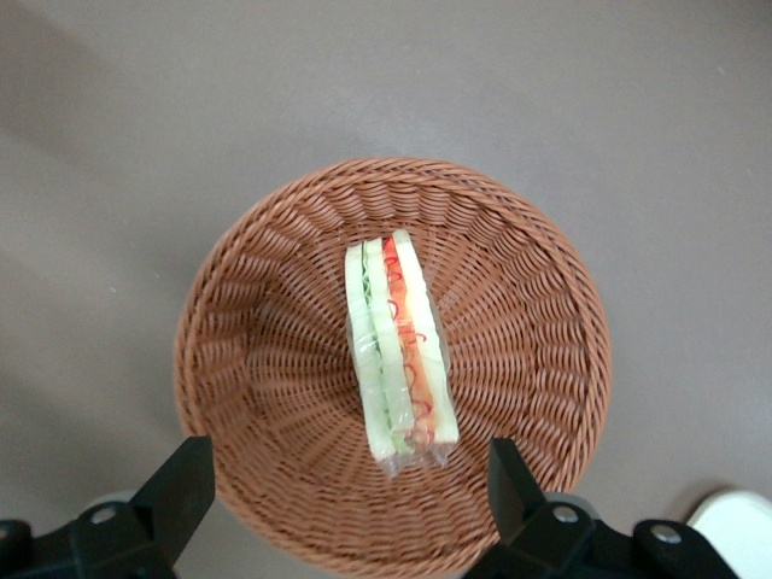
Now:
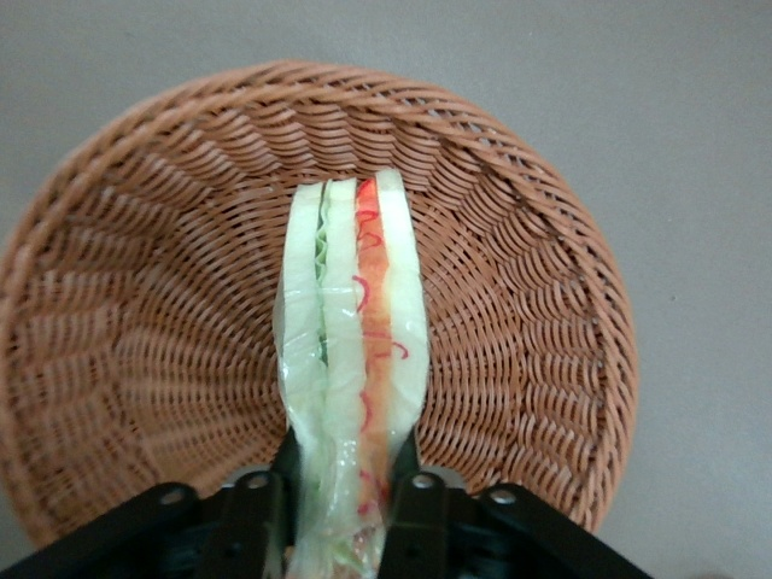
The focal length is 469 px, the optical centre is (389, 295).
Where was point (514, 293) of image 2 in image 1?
[516, 284]
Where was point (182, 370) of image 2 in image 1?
[294, 371]
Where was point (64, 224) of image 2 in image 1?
[219, 282]
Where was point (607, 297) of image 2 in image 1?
[577, 278]
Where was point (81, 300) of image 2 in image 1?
[226, 331]
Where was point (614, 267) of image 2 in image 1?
[578, 257]
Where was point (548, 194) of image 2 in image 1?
[525, 217]
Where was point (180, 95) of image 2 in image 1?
[284, 192]
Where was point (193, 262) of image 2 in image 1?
[293, 295]
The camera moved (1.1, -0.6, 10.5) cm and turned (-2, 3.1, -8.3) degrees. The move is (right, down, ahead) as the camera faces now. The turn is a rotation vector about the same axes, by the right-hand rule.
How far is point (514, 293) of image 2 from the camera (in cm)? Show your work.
In image 1: (516, 284)
Lens distortion: small
With the camera's turn undone = (516, 284) rotated by (2, -3.1, 8.3) degrees = (491, 284)
Disparity in x = 491 − 514 = -23 px
Pixels from centre = 491 − 389 = 102 px
Depth = (focal length × move right − pixels from centre × move ahead) / disparity = (469 × 1.1 − 102 × 10.5) / (-23) = (515.9 − 1071) / (-23) = -555.1 / (-23) = 24.1 cm
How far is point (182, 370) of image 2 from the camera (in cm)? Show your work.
In image 1: (294, 371)
Lens distortion: small
With the camera's turn undone = (294, 371) rotated by (2, -3.1, 8.3) degrees = (259, 339)
Disparity in x = 259 − 182 = 77 px
Pixels from centre = 259 − 389 = -130 px
Depth = (focal length × move right − pixels from centre × move ahead) / disparity = (469 × 1.1 − (-130) × 10.5) / 77 = (515.9 − (-1365)) / 77 = 1880.9 / 77 = 24.4 cm
